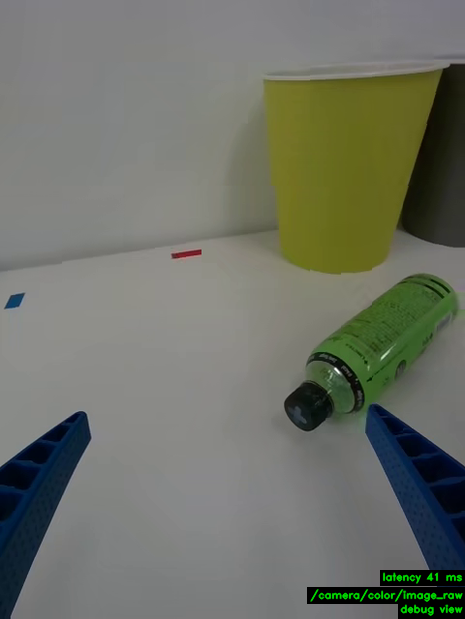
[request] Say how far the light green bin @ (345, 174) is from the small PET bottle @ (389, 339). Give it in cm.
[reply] 21.2
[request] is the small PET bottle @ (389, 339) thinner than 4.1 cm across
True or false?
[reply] false
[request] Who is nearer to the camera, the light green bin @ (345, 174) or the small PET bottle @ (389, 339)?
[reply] small PET bottle
